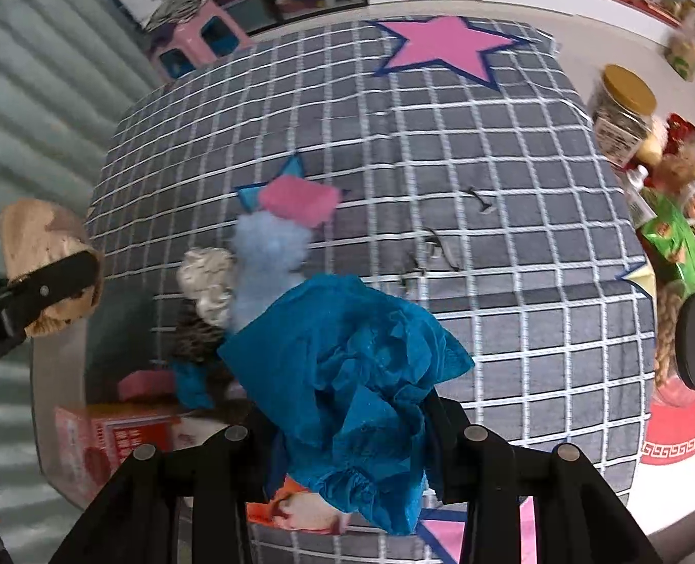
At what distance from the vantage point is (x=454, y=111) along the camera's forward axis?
0.981 feet

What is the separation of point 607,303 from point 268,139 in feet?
1.335

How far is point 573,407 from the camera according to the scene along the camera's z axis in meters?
0.209

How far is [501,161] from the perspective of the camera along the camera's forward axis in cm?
27.4

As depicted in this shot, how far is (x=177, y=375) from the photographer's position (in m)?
0.229

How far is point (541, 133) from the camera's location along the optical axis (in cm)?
26.7

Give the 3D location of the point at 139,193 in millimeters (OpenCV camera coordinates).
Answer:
(-321, -140, 396)

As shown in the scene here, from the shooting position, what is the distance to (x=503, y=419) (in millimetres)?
225

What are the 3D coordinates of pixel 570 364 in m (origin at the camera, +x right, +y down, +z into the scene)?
(0.195, 0.071, 0.218)

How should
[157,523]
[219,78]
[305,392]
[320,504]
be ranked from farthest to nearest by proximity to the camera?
1. [219,78]
2. [320,504]
3. [305,392]
4. [157,523]

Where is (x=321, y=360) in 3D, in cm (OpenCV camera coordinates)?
(-0.7, 2.3, 8.9)

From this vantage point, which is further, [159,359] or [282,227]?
[159,359]

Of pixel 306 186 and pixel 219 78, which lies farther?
pixel 219 78

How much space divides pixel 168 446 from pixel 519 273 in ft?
1.146

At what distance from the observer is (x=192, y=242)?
34.3 cm

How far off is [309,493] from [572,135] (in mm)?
423

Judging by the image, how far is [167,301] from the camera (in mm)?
332

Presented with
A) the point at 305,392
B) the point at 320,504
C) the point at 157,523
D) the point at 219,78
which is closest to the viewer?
the point at 157,523

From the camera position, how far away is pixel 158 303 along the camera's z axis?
33.4cm

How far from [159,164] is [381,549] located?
1.849 ft

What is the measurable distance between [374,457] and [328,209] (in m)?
0.241

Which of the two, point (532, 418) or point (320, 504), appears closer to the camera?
point (320, 504)

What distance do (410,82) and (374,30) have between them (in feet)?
0.448
